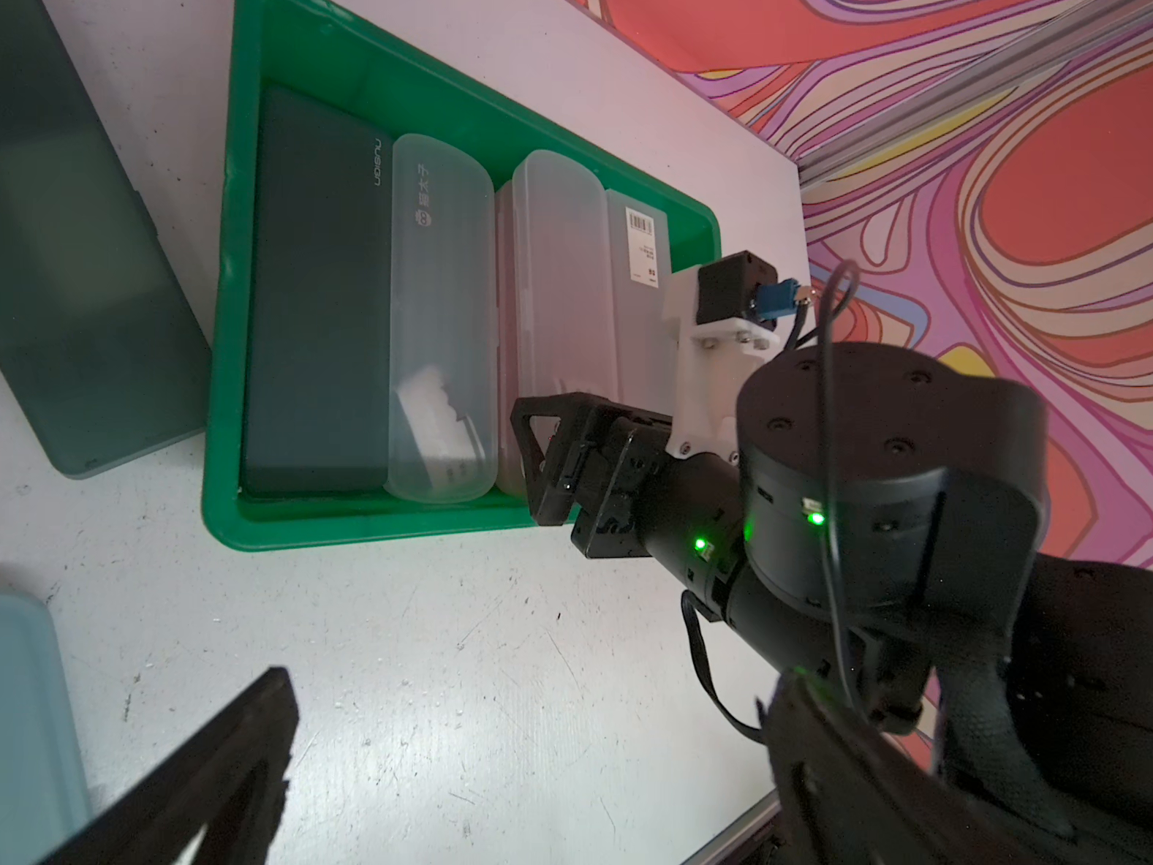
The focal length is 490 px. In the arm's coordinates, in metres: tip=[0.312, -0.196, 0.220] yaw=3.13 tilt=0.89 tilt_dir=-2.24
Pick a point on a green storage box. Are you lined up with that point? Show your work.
Green storage box: pixel (229, 292)
Where the gripper would land if lowered vertically: (292, 588)
Error right in the image ≈ -0.047 m
Error up in the image ≈ 0.117 m
Image right, in the arm's axes = (cos(yaw), sin(yaw)) = (cos(3.13), sin(3.13)) = (-1.000, 0.012)
Image up, in the arm's axes = (-sin(yaw), cos(yaw)) = (-0.012, -1.000)
Move = error right × image right + error up × image up = -0.047 × (-1.000, 0.012) + 0.117 × (-0.012, -1.000) = (0.046, -0.118) m
Target = tip + move = (0.312, -0.196) + (0.046, -0.118) = (0.358, -0.314) m
Distance to move = √(0.046² + (-0.118)²) = 0.127 m
Lined up (within 0.02 m)? 0.127 ≥ 0.02, so no
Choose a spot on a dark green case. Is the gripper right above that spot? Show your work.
Dark green case: pixel (16, 232)
Where the gripper would land if lowered vertically: (292, 588)
Error right in the image ≈ -0.119 m
Error up in the image ≈ 0.139 m
Image right, in the arm's axes = (cos(yaw), sin(yaw)) = (cos(3.13), sin(3.13)) = (-1.000, 0.012)
Image up, in the arm's axes = (-sin(yaw), cos(yaw)) = (-0.012, -1.000)
Move = error right × image right + error up × image up = -0.119 × (-1.000, 0.012) + 0.139 × (-0.012, -1.000) = (0.117, -0.140) m
Target = tip + move = (0.312, -0.196) + (0.117, -0.140) = (0.429, -0.336) m
Distance to move = √(0.117² + (-0.140)²) = 0.182 m
Lined up (within 0.02 m)? 0.182 ≥ 0.02, so no
